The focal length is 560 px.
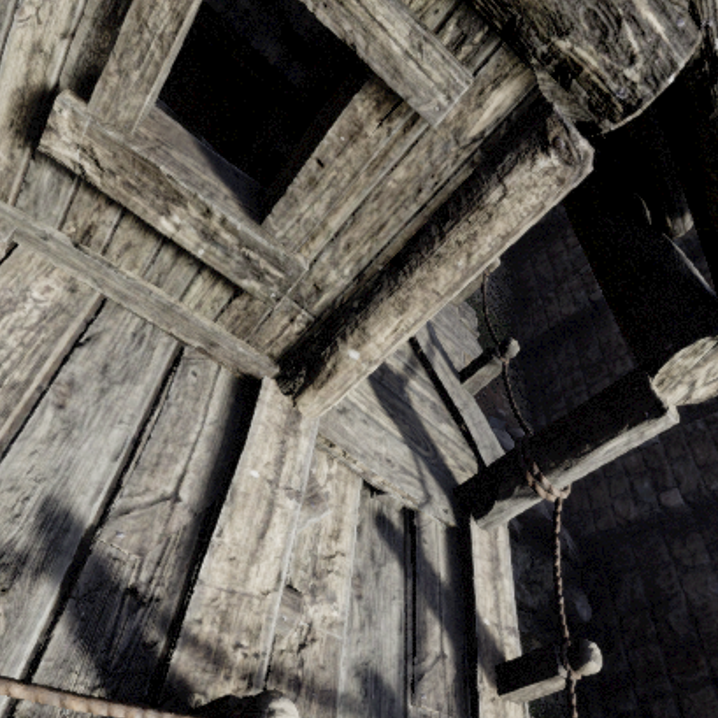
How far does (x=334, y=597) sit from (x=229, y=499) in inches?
40.9

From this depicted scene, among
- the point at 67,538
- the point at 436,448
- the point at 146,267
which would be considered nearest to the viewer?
the point at 67,538

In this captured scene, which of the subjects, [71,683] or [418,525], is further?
[418,525]

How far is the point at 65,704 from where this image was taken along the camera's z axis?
158cm

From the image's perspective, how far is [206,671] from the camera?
2.42 meters

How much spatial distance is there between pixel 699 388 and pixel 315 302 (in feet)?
8.42

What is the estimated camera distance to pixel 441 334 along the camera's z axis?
643cm

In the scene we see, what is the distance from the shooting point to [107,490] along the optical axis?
255 centimetres

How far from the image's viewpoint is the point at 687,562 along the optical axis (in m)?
8.35

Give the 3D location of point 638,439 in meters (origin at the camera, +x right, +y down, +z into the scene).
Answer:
(1.81, 0.54, 3.91)

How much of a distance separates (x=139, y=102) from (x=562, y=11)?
173cm

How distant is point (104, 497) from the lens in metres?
2.51

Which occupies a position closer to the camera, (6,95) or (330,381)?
(6,95)

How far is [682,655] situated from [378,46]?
27.7 feet

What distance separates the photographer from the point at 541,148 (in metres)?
2.52

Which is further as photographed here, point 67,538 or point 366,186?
point 366,186

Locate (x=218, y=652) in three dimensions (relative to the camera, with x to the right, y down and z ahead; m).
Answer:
(-0.66, 1.36, 2.50)

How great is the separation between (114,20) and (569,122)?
193 cm

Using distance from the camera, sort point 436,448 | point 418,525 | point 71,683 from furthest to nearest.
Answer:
point 436,448, point 418,525, point 71,683

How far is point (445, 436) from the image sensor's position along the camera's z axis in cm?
530

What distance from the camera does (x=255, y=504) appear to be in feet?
9.92

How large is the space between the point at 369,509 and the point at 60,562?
2.34m

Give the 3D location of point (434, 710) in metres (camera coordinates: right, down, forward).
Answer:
(0.45, 2.16, 3.45)
